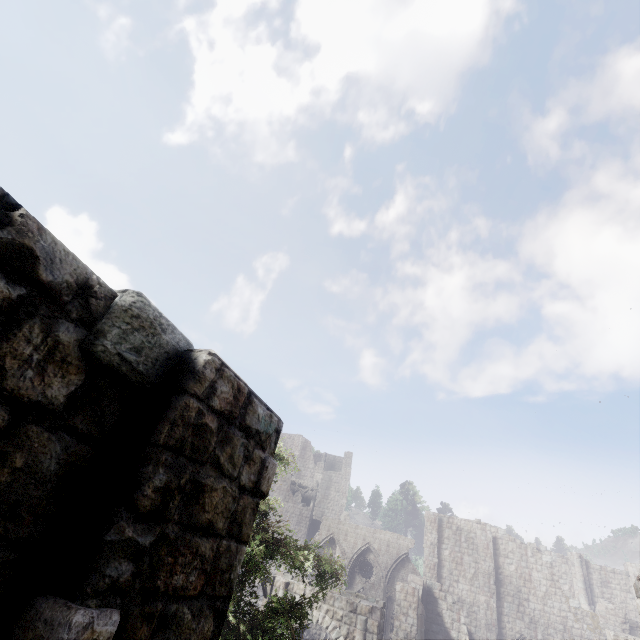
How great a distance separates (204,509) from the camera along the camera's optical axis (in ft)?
6.89

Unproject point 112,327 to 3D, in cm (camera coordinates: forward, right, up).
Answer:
(182, -118, -4)

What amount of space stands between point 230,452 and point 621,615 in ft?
135

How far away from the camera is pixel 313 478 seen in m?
57.3

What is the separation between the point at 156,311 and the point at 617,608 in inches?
1659

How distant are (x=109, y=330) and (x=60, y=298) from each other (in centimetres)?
28

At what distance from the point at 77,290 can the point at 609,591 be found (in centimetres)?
5252

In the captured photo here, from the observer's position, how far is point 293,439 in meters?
61.3

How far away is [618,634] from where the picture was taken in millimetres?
13266

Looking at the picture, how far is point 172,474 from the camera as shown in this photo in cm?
186

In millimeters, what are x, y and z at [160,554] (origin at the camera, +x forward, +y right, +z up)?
(1778, -886, -1303)

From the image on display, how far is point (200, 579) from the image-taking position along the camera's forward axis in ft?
6.74

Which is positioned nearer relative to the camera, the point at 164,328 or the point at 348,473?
the point at 164,328

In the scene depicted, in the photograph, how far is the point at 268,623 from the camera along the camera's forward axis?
6.66 meters

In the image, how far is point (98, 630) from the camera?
1.40 meters

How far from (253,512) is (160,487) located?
111 cm

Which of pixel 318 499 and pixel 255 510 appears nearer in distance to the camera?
pixel 255 510

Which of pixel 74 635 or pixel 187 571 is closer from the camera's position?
pixel 74 635

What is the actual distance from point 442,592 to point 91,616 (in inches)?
1193

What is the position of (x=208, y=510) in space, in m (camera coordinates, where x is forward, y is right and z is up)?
(2.13, -0.74, -1.27)

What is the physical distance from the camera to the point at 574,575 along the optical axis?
34469 millimetres

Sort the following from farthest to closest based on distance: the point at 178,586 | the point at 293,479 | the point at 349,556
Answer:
the point at 293,479 > the point at 349,556 > the point at 178,586

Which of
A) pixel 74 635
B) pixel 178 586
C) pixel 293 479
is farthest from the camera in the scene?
pixel 293 479
